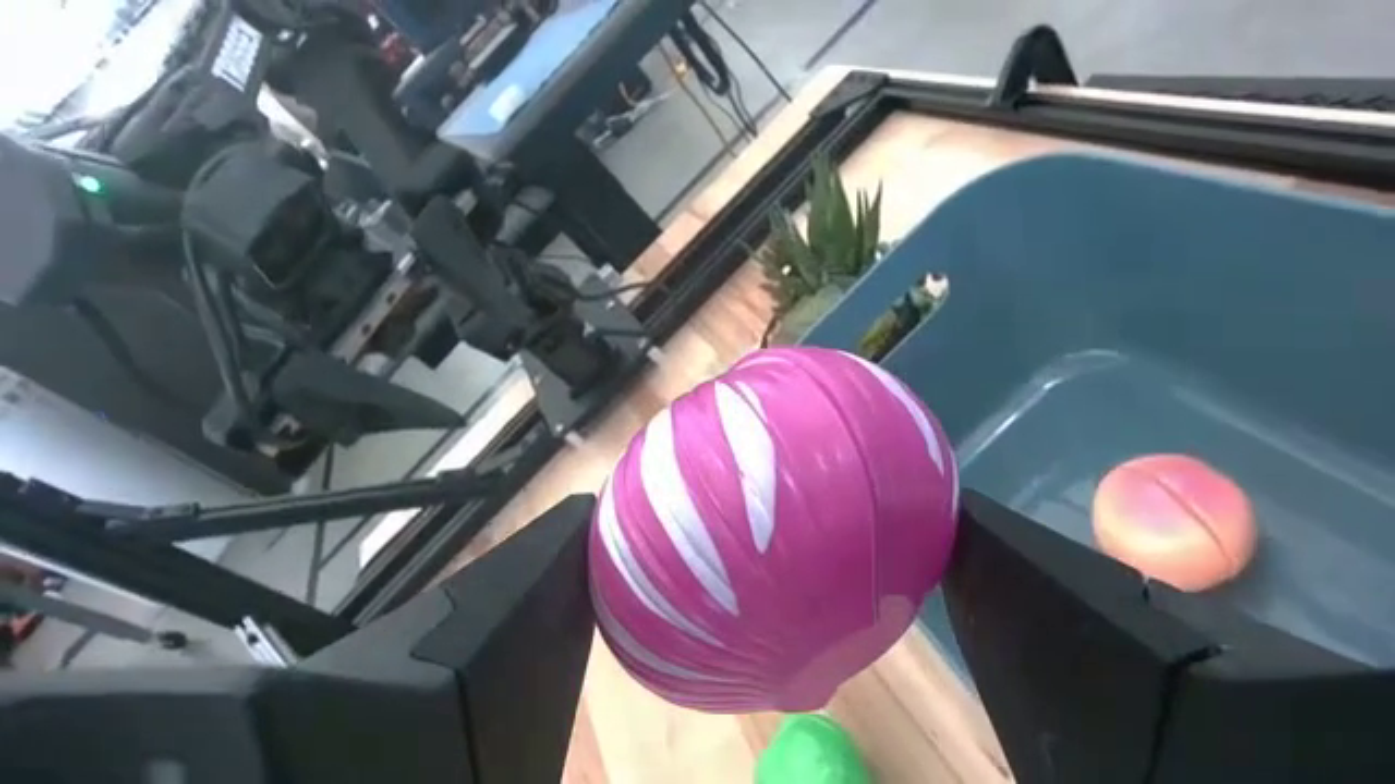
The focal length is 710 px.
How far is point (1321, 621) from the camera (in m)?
0.245
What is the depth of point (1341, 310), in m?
0.238
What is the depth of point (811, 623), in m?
0.083
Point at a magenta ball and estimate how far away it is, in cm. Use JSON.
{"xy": [772, 530], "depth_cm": 8.0}
